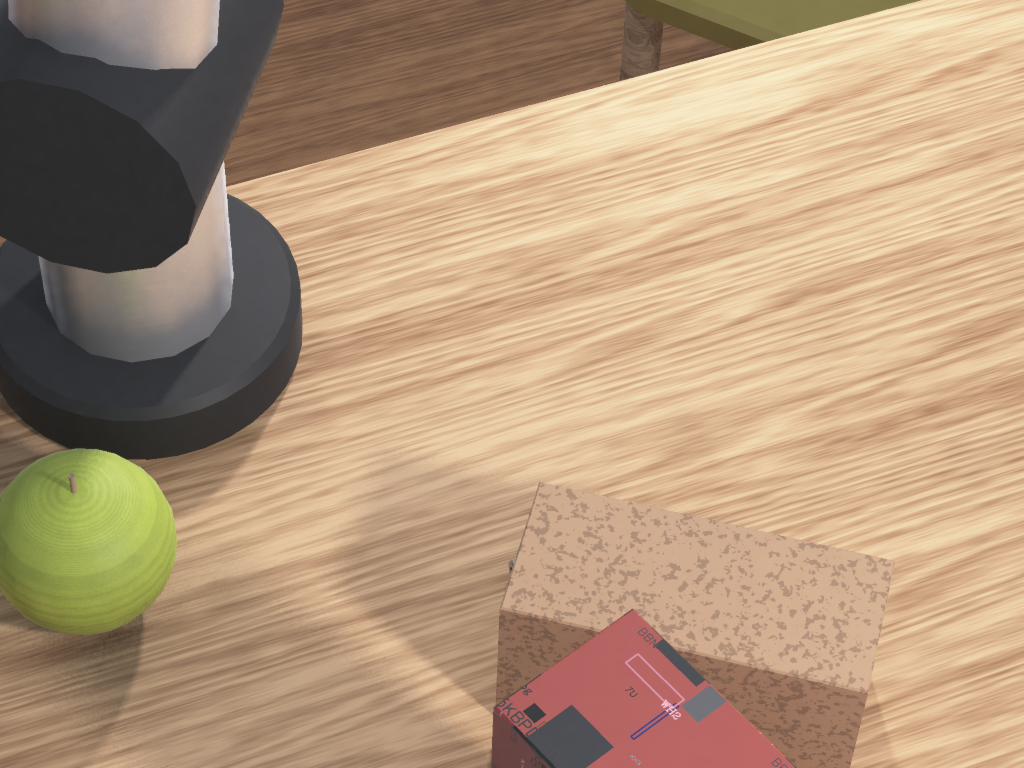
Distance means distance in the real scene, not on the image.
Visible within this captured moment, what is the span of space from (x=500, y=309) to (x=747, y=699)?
260 millimetres

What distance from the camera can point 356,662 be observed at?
1104 millimetres

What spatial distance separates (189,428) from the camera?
1.150 meters

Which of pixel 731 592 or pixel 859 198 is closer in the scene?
pixel 731 592

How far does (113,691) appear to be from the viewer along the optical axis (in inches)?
43.02

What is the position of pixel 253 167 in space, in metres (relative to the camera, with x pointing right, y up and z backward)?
(-0.227, 0.190, -2.394)

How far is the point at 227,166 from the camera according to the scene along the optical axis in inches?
94.26

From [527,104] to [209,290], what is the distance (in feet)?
4.369

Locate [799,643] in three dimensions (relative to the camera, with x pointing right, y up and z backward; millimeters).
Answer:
(108, -97, -1022)

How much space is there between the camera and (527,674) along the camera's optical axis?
1059 millimetres

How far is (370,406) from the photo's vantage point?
118.5 centimetres

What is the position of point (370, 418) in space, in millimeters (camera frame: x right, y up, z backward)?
(-61, -15, -1181)

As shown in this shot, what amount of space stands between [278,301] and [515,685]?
213 mm

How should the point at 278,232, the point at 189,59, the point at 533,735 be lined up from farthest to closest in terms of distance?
the point at 278,232 > the point at 189,59 > the point at 533,735

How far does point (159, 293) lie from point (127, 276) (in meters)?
0.018

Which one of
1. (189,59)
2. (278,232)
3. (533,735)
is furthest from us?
(278,232)

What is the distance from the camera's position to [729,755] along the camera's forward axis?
89.2 centimetres

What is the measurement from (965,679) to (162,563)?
32.7 cm

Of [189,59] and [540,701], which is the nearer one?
[540,701]

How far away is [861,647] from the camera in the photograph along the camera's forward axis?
102.2 cm

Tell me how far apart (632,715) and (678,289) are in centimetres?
36.6

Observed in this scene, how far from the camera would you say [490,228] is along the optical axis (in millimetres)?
1251
